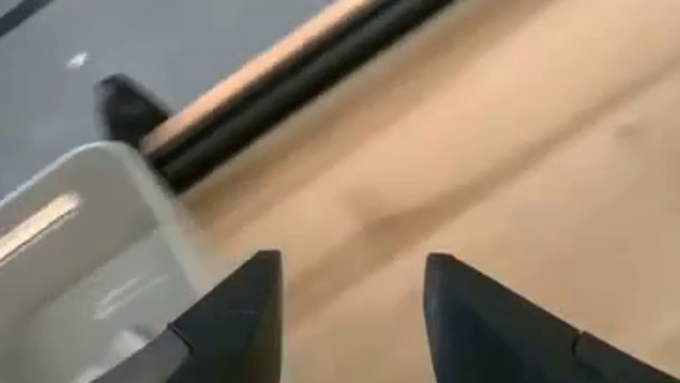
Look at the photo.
The surface at (572, 350) lies at a distance from the surface at (398, 47) of about 26.6 centimeters.
Between the surface at (456, 228) and the surface at (10, 156), the one more in the foreground is the surface at (456, 228).
The distance between the lens and the surface at (290, 204) is 30.5 centimeters.
The distance between the lens and the surface at (447, 292) is 9.4 centimeters.
The range from the camera to the surface at (204, 34) is 149.1 centimeters.
The camera is separated from the surface at (398, 47) by 32.1 centimeters.
The surface at (572, 350) has a depth from the camera of 7.2 centimeters.
